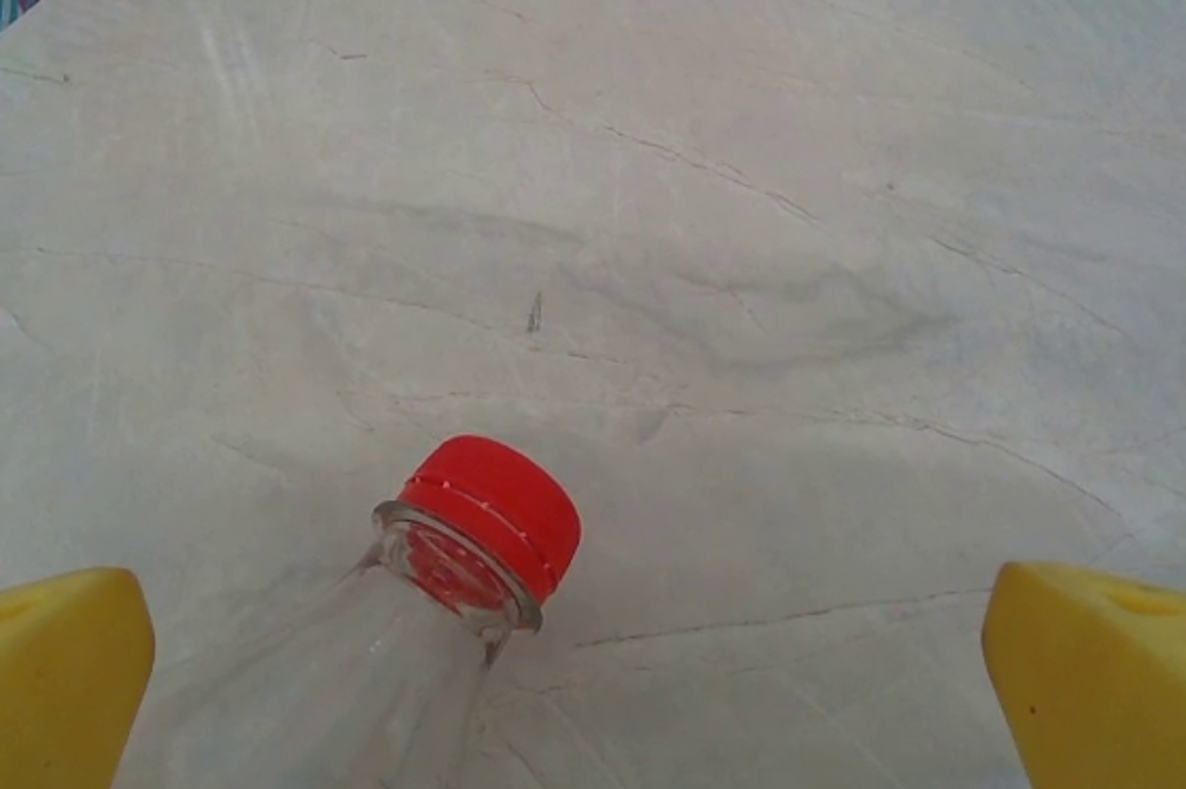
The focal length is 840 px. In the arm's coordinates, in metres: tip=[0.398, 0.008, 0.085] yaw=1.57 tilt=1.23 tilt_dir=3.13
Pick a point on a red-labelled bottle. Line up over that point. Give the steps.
Red-labelled bottle: pixel (346, 705)
Spot straight below the gripper: (552, 781)
Offset right in the image ≈ -0.037 m
Offset up in the image ≈ 0.013 m
Image right, in the arm's axes = (cos(yaw), sin(yaw)) = (cos(1.57), sin(1.57)) = (0.001, 1.000)
Image up, in the arm's axes = (-sin(yaw), cos(yaw)) = (-1.000, 0.001)
Move = offset right · image right + offset up · image up = -0.037 · (0.001, 1.000) + 0.013 · (-1.000, 0.001) = (-0.013, -0.037) m
Target = tip + move = (0.398, 0.008) + (-0.013, -0.037) = (0.385, -0.029) m
Distance to move = √((-0.013)² + (-0.037)²) = 0.039 m
Lined up already (within 0.02 m)? 0.039 ≥ 0.02, so no
